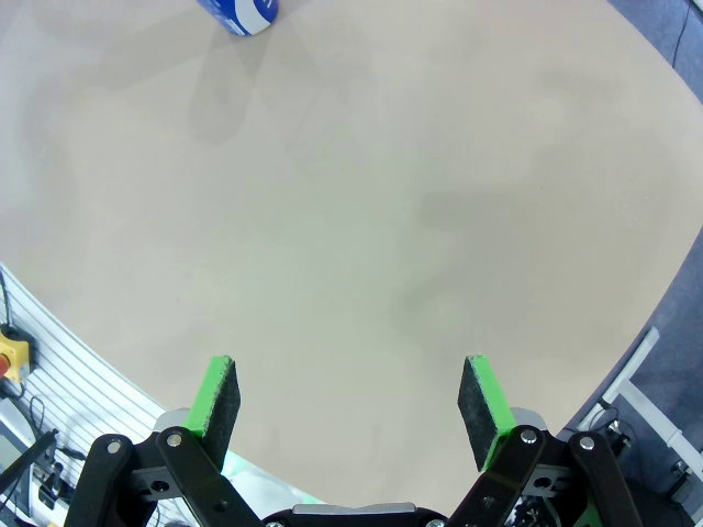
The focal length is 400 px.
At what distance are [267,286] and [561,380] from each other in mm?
299

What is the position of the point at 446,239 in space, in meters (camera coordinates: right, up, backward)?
(0.078, 0.027, -0.322)

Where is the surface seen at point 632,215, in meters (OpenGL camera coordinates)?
(0.265, 0.053, -0.307)

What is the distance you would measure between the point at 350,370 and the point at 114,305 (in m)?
0.25

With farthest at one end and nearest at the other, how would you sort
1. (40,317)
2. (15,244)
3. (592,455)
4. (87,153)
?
(40,317) > (15,244) > (87,153) > (592,455)

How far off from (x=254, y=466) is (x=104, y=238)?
285 mm

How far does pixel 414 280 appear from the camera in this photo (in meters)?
0.33

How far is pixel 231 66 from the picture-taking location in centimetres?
29.7

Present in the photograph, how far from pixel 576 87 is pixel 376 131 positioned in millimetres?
187

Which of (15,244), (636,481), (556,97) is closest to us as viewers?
(556,97)

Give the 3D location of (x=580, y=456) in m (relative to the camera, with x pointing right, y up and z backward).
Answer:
(0.057, -0.046, -0.080)

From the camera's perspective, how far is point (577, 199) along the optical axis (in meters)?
0.31

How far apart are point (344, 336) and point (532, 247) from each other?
0.600 ft

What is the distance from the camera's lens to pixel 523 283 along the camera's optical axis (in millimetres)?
327

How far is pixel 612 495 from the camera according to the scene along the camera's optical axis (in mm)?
66

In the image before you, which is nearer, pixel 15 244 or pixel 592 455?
pixel 592 455

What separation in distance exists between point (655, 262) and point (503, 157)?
0.650 feet

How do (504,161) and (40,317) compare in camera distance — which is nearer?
(504,161)

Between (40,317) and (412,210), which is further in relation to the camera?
(40,317)

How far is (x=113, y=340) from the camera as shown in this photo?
0.36m

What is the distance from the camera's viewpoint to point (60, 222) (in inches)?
13.20

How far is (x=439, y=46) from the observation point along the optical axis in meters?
0.29

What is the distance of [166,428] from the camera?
0.09m
